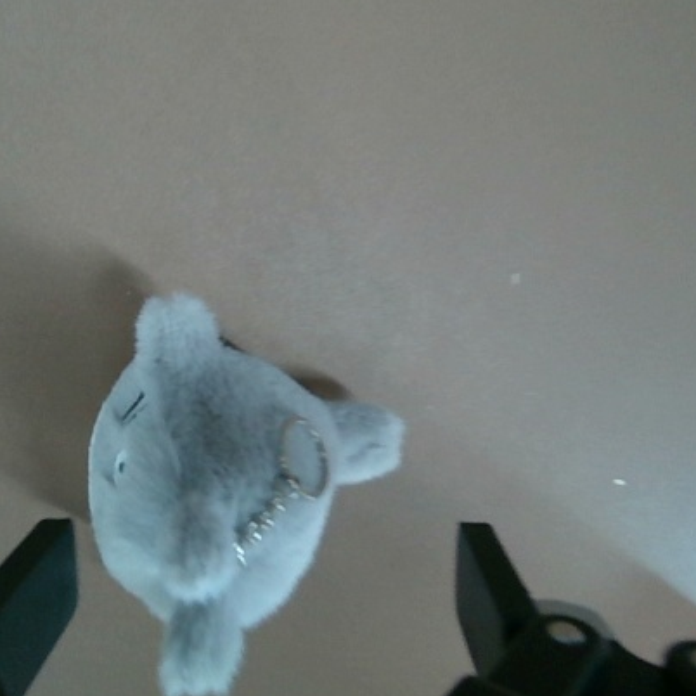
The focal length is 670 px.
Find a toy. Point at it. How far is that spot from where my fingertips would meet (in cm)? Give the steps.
Where the fingertips would meet: at (266, 562), depth ~ 16.4 cm
Toy: at (208, 483), depth ~ 18.4 cm
Forward = object depth - fingertip depth = 18.4 - 16.4 = 2.0 cm
Right of the fingertips ~ -1.7 cm
Down from the fingertips ~ -1.4 cm
Straight-line distance = sqrt(forward**2 + right**2 + down**2) = sqrt(2.0**2 + (-1.7)**2 + (-1.4)**2) = 3.0 cm
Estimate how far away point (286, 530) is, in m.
0.195
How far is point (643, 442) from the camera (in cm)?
33.9
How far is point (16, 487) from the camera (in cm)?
22.9
